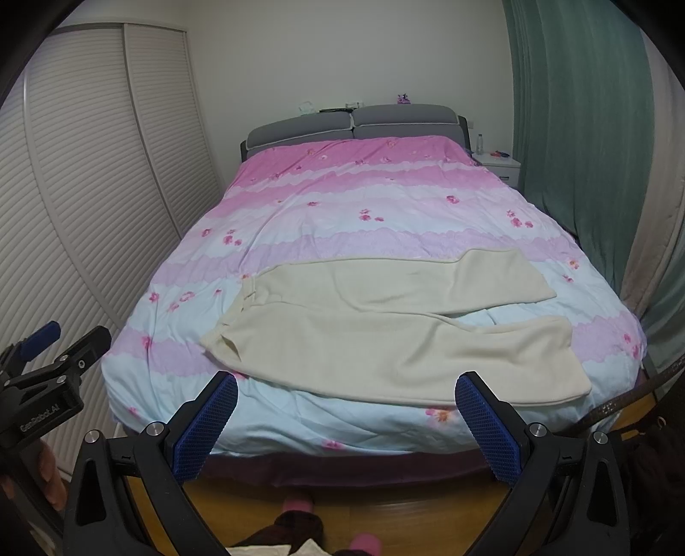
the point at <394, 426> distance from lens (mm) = 419
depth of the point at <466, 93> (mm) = 1642
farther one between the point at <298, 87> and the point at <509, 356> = point at <298, 87>
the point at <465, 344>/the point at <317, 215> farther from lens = point at <317, 215>
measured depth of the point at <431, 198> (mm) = 982
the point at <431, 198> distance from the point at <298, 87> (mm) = 1747
